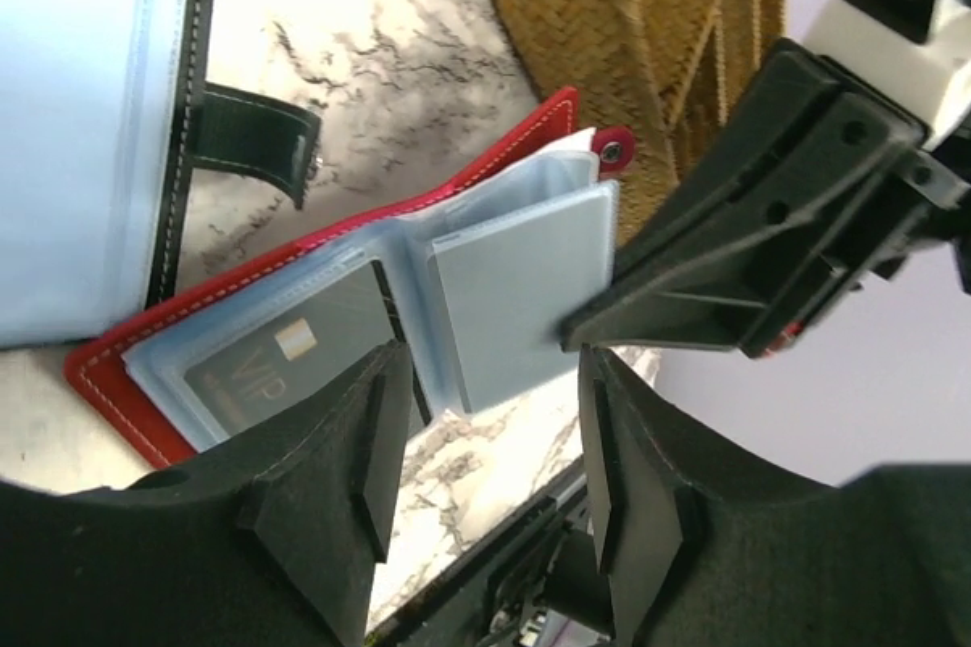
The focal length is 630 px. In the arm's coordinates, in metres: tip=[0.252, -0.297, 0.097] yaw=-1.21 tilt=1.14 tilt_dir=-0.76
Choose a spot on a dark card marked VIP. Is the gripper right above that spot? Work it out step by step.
Dark card marked VIP: pixel (283, 355)
Spot straight below the gripper: (334, 312)
Error right in the picture ≈ -0.014 m
Error up in the picture ≈ -0.009 m
Picture right, in the arm's axes = (cos(yaw), sin(yaw)) = (cos(-1.21), sin(-1.21)) = (0.353, -0.936)
Picture up, in the arm's axes = (-sin(yaw), cos(yaw)) = (0.936, 0.353)
Move = error right * picture right + error up * picture up = -0.014 * (0.353, -0.936) + (-0.009) * (0.936, 0.353) = (-0.013, 0.010) m
Goal = tip + move = (0.252, -0.297) + (-0.013, 0.010) = (0.239, -0.287) m
Length of the move = sqrt((-0.013)^2 + 0.010^2) = 0.016 m
Lined up (within 0.02 m)? 0.016 < 0.02, so yes
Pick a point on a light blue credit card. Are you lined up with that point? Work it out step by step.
Light blue credit card: pixel (520, 296)
Spot straight below the gripper: (334, 312)
Error right in the picture ≈ 0.042 m
Error up in the picture ≈ -0.007 m (as if seen from straight overhead; perspective puts the point's pixel above the landing spot)
Picture right, in the arm's axes = (cos(yaw), sin(yaw)) = (cos(-1.21), sin(-1.21)) = (0.353, -0.936)
Picture up, in the arm's axes = (-sin(yaw), cos(yaw)) = (0.936, 0.353)
Move = error right * picture right + error up * picture up = 0.042 * (0.353, -0.936) + (-0.007) * (0.936, 0.353) = (0.008, -0.042) m
Goal = tip + move = (0.252, -0.297) + (0.008, -0.042) = (0.260, -0.339) m
Length of the move = sqrt(0.008^2 + (-0.042)^2) = 0.043 m
Lined up (within 0.02 m)? 0.043 >= 0.02, so no
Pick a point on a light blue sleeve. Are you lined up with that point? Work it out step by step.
Light blue sleeve: pixel (97, 94)
Spot straight below the gripper: (334, 312)
Error right in the picture ≈ -0.032 m
Error up in the picture ≈ 0.060 m
Picture right, in the arm's axes = (cos(yaw), sin(yaw)) = (cos(-1.21), sin(-1.21)) = (0.353, -0.936)
Picture up, in the arm's axes = (-sin(yaw), cos(yaw)) = (0.936, 0.353)
Move = error right * picture right + error up * picture up = -0.032 * (0.353, -0.936) + 0.060 * (0.936, 0.353) = (0.045, 0.051) m
Goal = tip + move = (0.252, -0.297) + (0.045, 0.051) = (0.297, -0.246) m
Length of the move = sqrt(0.045^2 + 0.051^2) = 0.068 m
Lined up (within 0.02 m)? 0.068 >= 0.02, so no
